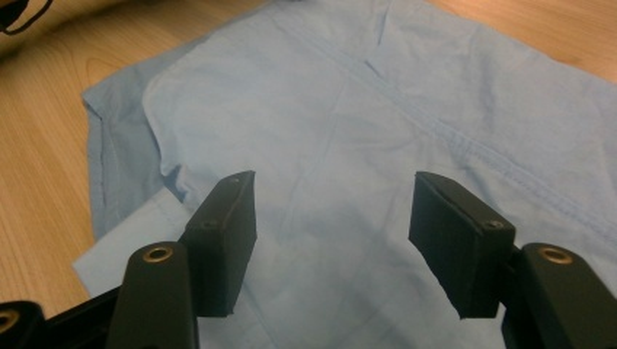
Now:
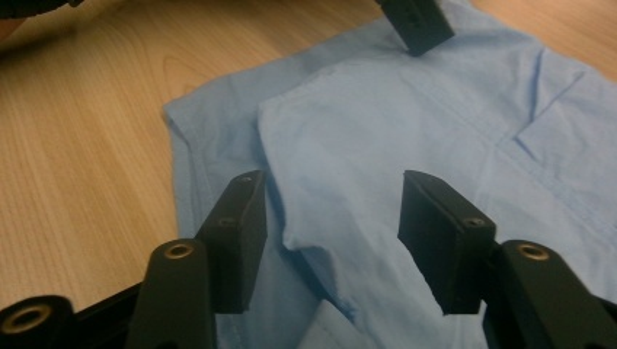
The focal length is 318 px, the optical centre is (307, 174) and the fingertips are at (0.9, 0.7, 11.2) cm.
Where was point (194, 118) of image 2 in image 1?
[104, 98]
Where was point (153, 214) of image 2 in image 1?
[71, 171]
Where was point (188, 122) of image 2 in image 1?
[99, 102]
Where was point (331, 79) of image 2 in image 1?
[205, 45]
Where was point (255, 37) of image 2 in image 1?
[164, 32]
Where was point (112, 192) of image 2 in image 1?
[40, 161]
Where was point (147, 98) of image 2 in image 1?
[72, 91]
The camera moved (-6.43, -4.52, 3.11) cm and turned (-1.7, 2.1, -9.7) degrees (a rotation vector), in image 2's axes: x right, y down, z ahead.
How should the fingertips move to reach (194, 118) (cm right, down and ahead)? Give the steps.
Same point in image 1: (104, 98)
Lens distortion: small
Corrected for the turn = (104, 98) rotated by (1.7, -2.1, 9.7) degrees = (102, 51)
Parallax in x = 102 - 194 = -92 px
Pixels from centre = 102 - 307 = -205 px
Depth = (focal length * move right - pixels from centre * move ahead) / parallax = (318 * (-6.43) - (-205) * 3.11) / (-92) = (-2044.74 - (-637.55)) / (-92) = -1407.19 / (-92) = 15.3 cm
Right of the camera = (x - centre x) * depth / focal length = (194 - 307) * 15.3 / 318 = -5.4 cm
Down from the camera = (y - centre y) * depth / focal length = (118 - 174) * 15.3 / 318 = -2.7 cm
Offset = (right, down, depth) - fingertips = (-5.4, -2.7, 15.3) - (0.9, 0.7, 11.2) = (-6.3, -3.4, 4.1) cm
Between the fingers? no
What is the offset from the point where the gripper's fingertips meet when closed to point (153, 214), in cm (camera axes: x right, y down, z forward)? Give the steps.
Same point in image 1: (71, 171)
Lens distortion: small
Corrected for the turn = (71, 171) rotated by (1.7, -2.1, 9.7) degrees = (57, 119)
Parallax in x = 57 - 153 = -96 px
Pixels from centre = 57 - 307 = -250 px
Depth = (focal length * move right - pixels from centre * move ahead) / parallax = (318 * (-6.43) - (-250) * 3.11) / (-96) = (-2044.74 - (-777.5)) / (-96) = -1267.24 / (-96) = 13.2 cm
Right of the camera = (x - centre x) * depth / focal length = (153 - 307) * 13.2 / 318 = -6.4 cm
Down from the camera = (y - centre y) * depth / focal length = (214 - 174) * 13.2 / 318 = 1.7 cm
Offset = (right, down, depth) - fingertips = (-6.4, 1.7, 13.2) - (0.9, 0.7, 11.2) = (-7.3, 1.0, 2.0) cm
Between the fingers? no
